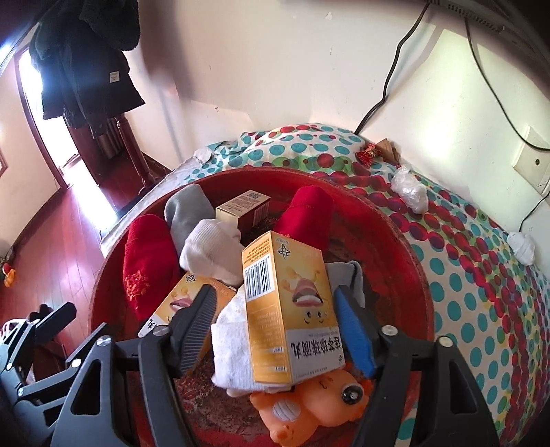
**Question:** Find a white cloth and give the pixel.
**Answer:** 230,344

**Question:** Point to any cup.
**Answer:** I can't see the cup here.

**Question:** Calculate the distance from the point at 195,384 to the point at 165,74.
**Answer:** 116.0 centimetres

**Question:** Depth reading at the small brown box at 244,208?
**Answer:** 21.8 centimetres

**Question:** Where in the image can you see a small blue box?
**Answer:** I can't tell, because I don't see any small blue box.

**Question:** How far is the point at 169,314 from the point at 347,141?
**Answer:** 38.0 centimetres

